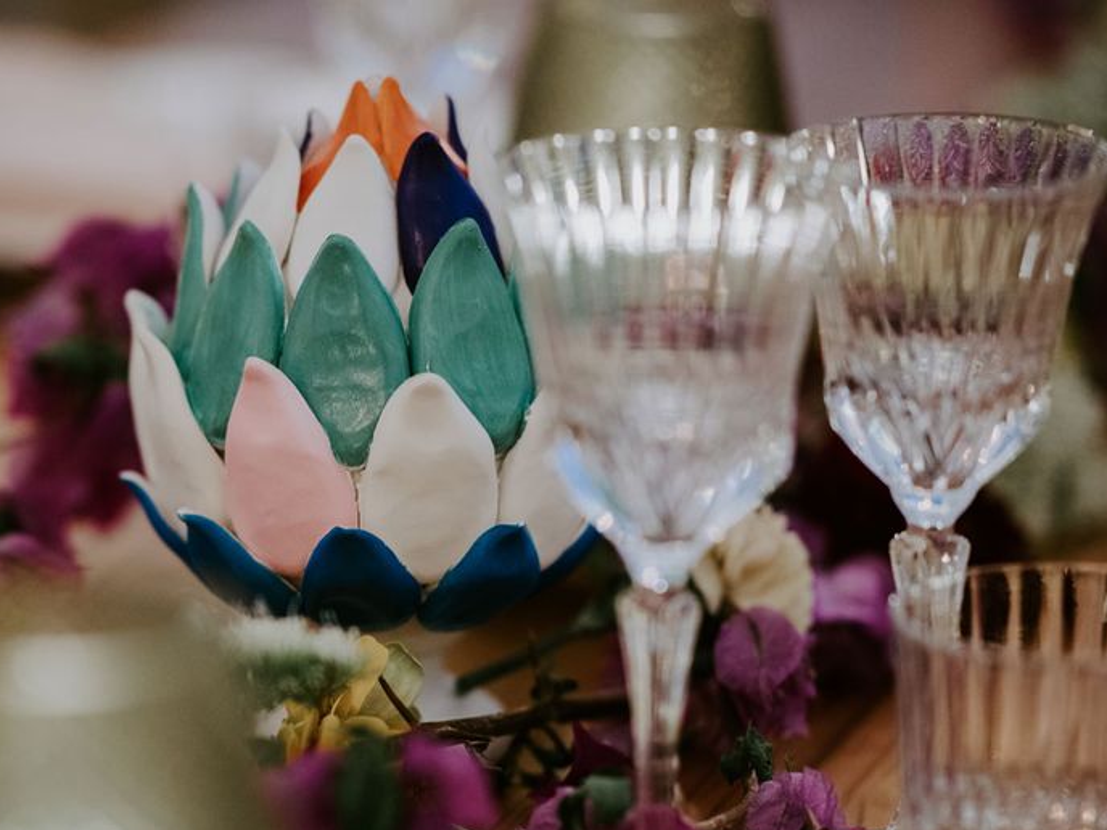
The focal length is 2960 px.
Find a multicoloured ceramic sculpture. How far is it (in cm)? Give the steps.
Pixel: (348, 388)
Edges: (309, 118), (386, 624)
Span in the image = √((386 - 309)² + (624 - 118)²) = 512 px
Actual span ≈ 12.9 cm
Depth = focal length · actual span / span in the image = 2960 · 12.9 / 512 = 74.6 cm
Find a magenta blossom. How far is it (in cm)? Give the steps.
Pixel: (74, 390)
Edges: (32, 563), (116, 222)
Span in the image = √((116 - 32)² + (563 - 222)²) = 351 px
Actual span ≈ 11.2 cm
Depth = focal length · actual span / span in the image = 2960 · 11.2 / 351 = 94.5 cm
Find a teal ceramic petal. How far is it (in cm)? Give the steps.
Pixel: (345, 348)
Edges: (337, 235), (353, 465)
Span in the image = √((353 - 337)² + (465 - 235)²) = 231 px
Actual span ≈ 5.7 cm
Depth = focal length · actual span / span in the image = 2960 · 5.7 / 231 = 73.0 cm
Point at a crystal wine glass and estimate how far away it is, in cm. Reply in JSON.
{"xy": [668, 457], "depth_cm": 63.5}
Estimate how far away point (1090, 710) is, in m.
0.607
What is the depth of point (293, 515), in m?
0.737
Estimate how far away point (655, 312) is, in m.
0.629
